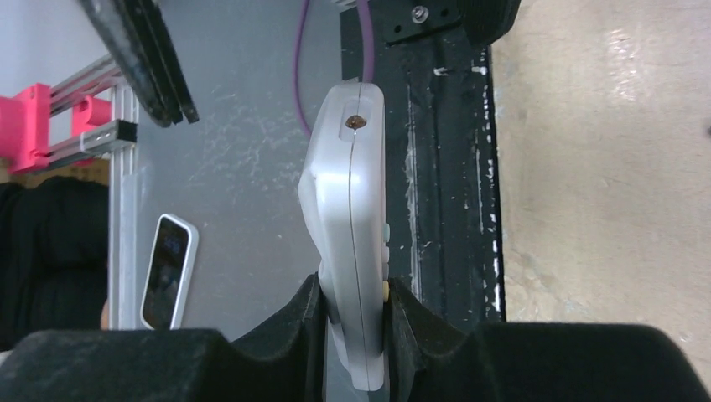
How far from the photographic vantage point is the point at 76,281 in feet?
2.60

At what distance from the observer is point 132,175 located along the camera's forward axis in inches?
21.27

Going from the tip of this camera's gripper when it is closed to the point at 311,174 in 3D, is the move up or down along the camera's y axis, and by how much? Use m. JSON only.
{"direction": "up", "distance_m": 0.033}

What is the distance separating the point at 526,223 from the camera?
9.91 inches

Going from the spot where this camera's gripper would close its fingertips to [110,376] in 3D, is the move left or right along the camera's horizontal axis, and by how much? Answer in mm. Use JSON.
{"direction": "left", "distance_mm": 20}

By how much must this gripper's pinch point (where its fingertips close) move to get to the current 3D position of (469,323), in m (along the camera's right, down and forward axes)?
(0.081, 0.061, 0.120)

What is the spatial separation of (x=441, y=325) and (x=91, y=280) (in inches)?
37.69

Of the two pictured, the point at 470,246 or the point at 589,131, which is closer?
the point at 589,131

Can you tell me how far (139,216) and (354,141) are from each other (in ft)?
1.80

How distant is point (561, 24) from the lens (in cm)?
24.4

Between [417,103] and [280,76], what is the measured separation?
164 mm

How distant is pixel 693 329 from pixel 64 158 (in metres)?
0.84

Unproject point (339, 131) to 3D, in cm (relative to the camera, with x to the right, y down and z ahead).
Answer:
(-0.5, -1.7, 8.4)

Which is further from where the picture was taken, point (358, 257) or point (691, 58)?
point (691, 58)

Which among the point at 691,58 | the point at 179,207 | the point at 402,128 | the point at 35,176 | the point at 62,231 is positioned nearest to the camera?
the point at 691,58

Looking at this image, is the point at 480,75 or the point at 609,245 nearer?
the point at 609,245

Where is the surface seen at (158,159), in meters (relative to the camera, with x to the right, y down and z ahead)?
(-0.283, -0.065, 0.503)

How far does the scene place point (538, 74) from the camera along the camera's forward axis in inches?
9.86

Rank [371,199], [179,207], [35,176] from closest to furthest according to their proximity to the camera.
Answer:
[371,199], [179,207], [35,176]

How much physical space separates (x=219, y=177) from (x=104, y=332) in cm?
42.2

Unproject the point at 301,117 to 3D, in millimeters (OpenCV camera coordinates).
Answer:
(-60, -88, 360)

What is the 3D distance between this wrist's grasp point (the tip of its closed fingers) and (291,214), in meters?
0.23

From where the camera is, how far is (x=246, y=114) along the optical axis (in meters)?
0.41

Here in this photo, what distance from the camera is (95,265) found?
0.82 meters

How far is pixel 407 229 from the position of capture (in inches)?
11.52

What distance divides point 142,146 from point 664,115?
593 millimetres

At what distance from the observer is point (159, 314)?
0.47 metres
